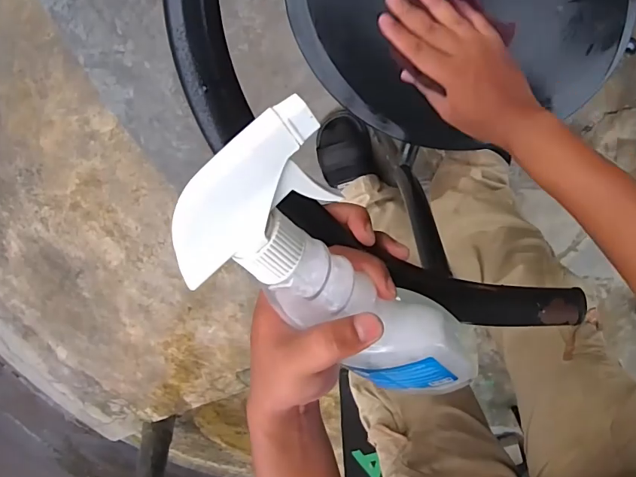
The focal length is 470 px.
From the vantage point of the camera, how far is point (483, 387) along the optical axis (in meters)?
1.394

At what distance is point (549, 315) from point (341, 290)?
0.186 meters

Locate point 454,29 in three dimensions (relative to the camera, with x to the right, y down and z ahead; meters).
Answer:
(0.118, -0.196, 0.387)

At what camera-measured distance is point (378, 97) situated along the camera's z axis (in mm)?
629

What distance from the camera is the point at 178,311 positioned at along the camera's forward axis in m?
1.488

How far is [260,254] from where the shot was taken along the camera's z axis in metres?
0.200

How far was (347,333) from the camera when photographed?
0.775ft

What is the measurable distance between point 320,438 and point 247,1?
760 millimetres

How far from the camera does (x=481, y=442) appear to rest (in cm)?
53.9

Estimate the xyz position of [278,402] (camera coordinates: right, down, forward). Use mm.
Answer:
(-29, 100, 277)

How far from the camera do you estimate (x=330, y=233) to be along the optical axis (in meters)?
0.299

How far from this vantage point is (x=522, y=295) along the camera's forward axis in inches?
12.74

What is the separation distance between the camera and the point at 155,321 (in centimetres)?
151.4

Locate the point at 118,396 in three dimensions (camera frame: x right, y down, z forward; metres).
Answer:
(-0.896, 0.653, 1.777)

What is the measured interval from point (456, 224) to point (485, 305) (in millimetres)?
536
